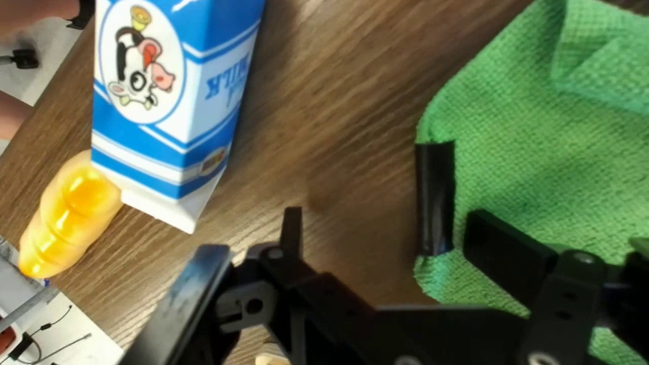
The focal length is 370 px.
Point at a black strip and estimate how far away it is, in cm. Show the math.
Pixel: (435, 197)
Opposite edges: (416, 199), (453, 198)
Span in the image = sqrt((453 - 416)**2 + (199 - 198)**2) = 37 px
Real span ~ 1.4 cm
Depth = focal length * real span / span in the image = 370 * 1.4 / 37 = 14.0 cm
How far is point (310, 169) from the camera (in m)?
0.170
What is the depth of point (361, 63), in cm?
14.7
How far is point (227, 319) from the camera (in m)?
0.112
